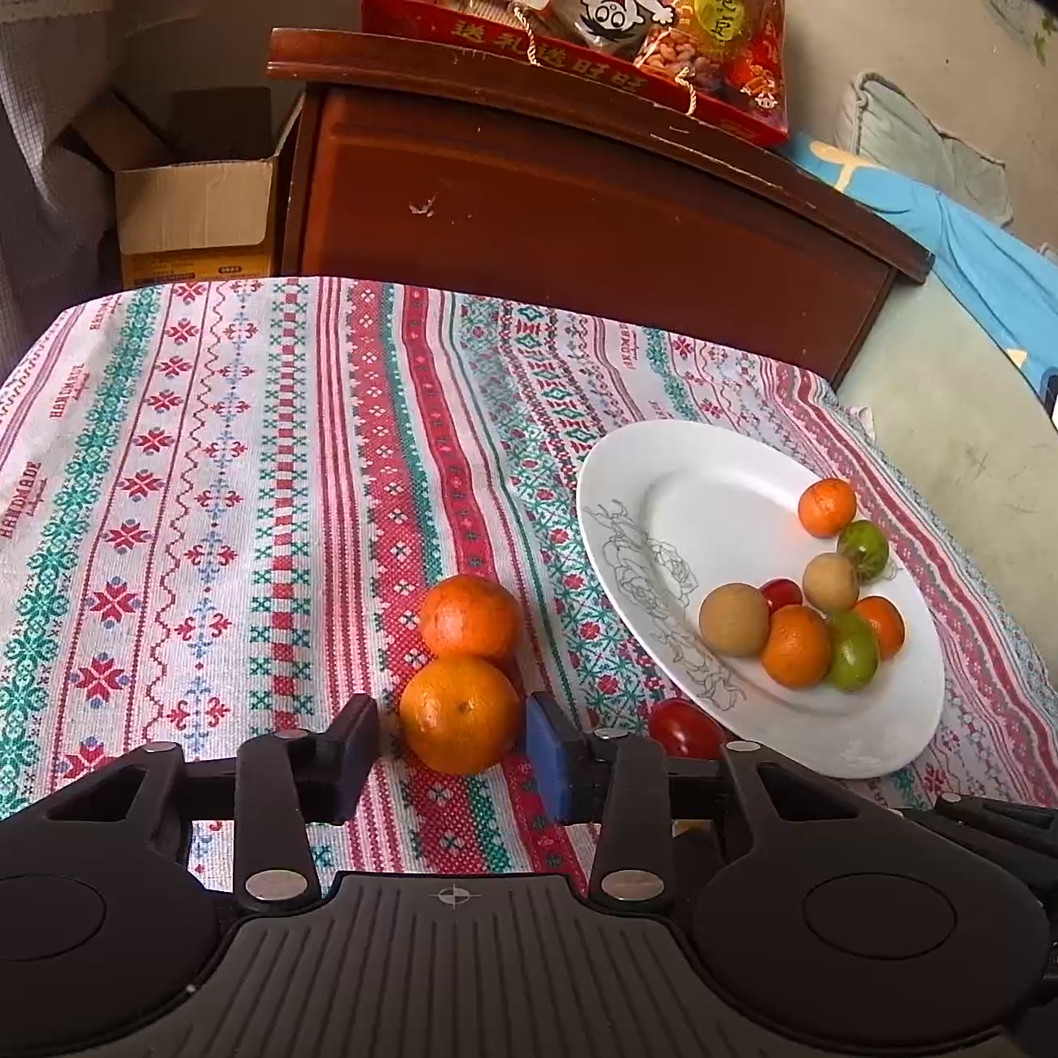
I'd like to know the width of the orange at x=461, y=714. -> Approx. 32 millimetres.
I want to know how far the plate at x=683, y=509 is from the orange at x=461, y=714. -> Approx. 166 millimetres.
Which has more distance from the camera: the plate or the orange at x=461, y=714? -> The plate.
